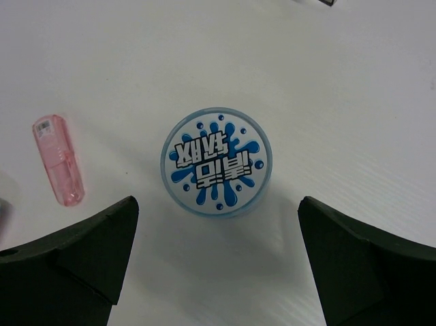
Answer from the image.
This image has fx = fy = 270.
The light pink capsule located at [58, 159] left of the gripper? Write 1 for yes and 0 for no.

1

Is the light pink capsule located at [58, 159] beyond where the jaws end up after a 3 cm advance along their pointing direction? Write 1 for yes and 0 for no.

1

